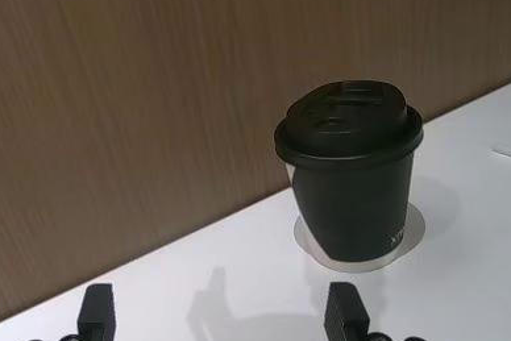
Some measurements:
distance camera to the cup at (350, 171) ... 293 mm
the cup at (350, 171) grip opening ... 78 mm
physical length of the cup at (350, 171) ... 115 mm
